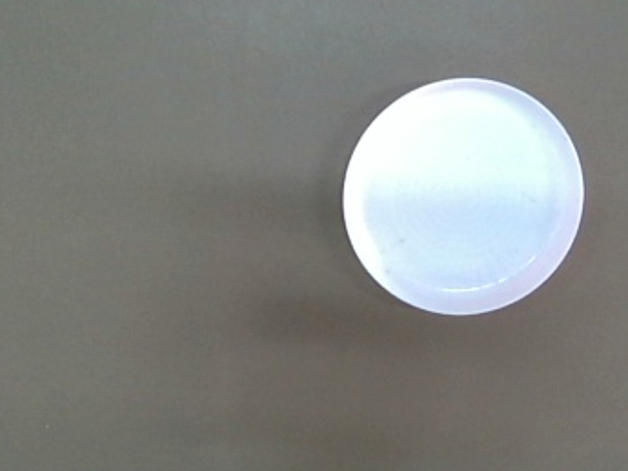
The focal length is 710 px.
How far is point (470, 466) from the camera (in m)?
0.612
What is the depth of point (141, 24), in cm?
52.8
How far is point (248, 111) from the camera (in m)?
0.543
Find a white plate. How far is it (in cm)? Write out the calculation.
Location: (463, 180)
Edge pixels: (378, 281), (548, 112)
Apparent size = √((548 - 378)² + (281 - 112)²) = 240 px
Actual size ≈ 18.5 cm
Depth = focal length × actual size / apparent size = 710 × 18.5 / 240 = 54.7 cm
